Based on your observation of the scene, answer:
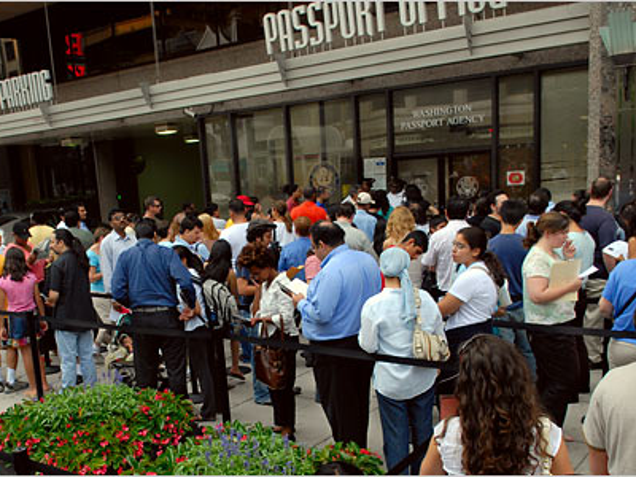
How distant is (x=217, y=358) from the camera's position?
15.9ft

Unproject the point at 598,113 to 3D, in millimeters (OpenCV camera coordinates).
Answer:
(4519, -2025, 9720)

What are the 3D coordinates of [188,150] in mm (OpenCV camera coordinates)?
(-5760, -3918, 24803)

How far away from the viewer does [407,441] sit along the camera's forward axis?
4.12 meters

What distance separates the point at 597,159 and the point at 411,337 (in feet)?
24.2

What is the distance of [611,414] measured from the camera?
2.62 meters

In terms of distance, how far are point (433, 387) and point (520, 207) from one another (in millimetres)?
2335

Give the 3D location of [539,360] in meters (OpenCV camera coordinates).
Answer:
(1.78, 0.98, 4.80)

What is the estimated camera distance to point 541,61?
1147cm

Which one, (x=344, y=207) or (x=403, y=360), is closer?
(x=403, y=360)

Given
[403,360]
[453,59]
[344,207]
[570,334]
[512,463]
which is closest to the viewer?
[512,463]

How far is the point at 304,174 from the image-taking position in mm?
14927

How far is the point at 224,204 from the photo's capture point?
16961 mm

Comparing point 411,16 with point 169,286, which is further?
point 411,16

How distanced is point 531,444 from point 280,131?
13479mm

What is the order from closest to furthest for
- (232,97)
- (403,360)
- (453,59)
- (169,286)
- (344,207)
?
(403,360) < (169,286) < (344,207) < (453,59) < (232,97)

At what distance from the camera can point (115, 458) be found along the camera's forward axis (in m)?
3.61

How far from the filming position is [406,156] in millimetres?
13365

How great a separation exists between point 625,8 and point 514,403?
9024 millimetres

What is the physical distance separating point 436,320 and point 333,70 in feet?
28.4

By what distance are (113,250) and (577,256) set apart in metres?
5.53

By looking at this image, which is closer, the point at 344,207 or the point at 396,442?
the point at 396,442

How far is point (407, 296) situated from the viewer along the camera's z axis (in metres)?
3.88
